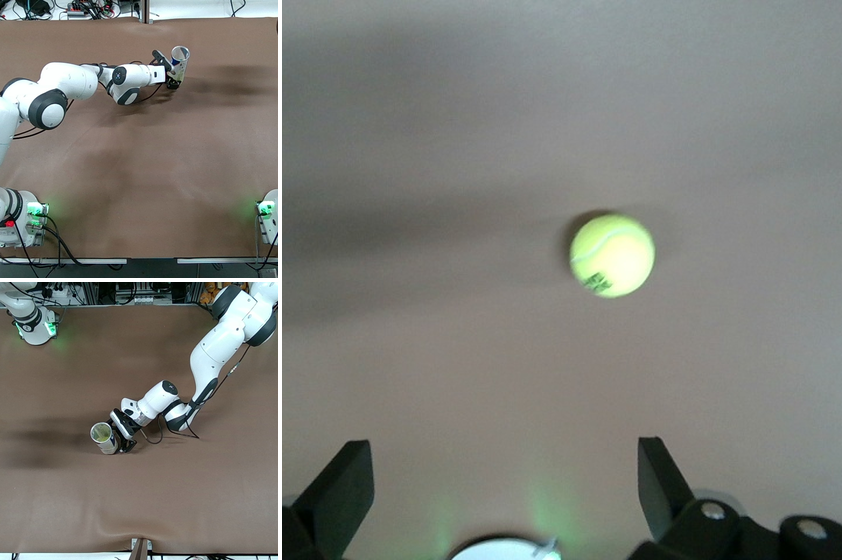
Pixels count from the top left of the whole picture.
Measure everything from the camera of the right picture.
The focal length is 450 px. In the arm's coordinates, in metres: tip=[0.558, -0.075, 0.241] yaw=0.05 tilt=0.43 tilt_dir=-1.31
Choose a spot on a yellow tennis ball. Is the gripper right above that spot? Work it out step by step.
Yellow tennis ball: pixel (614, 253)
Where the gripper would land: (489, 204)
Offset right in the image ≈ 0.093 m
Offset up in the image ≈ -0.025 m
Image right, in the arm's axes = (cos(yaw), sin(yaw)) = (cos(0.05), sin(0.05)) = (0.999, 0.050)
Image up, in the arm's axes = (-sin(yaw), cos(yaw)) = (-0.050, 0.999)
Move = offset right × image right + offset up × image up = 0.093 × (0.999, 0.050) + (-0.025) × (-0.050, 0.999) = (0.094, -0.020) m
Goal = tip + move = (0.558, -0.075) + (0.094, -0.020) = (0.652, -0.095) m
Length of the move = √(0.094² + (-0.020)²) = 0.096 m
Lined up (within 0.02 m)? 0.096 ≥ 0.02, so no
